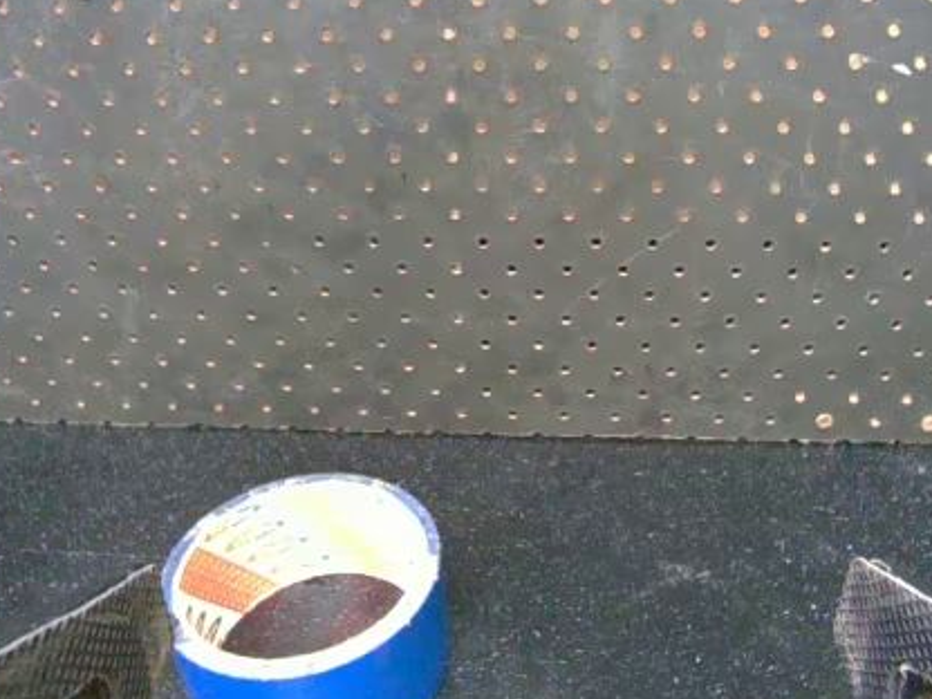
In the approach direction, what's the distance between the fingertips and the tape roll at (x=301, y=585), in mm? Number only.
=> 141
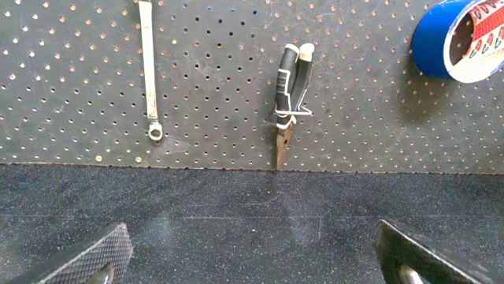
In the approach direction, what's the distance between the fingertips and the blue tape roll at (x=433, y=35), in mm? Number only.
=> 256
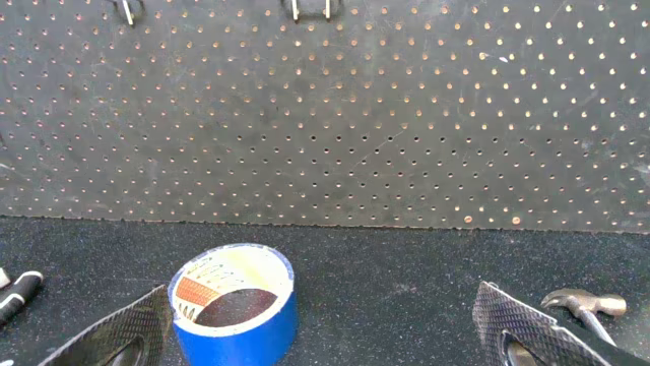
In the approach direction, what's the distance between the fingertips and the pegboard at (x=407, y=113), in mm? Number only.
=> 245
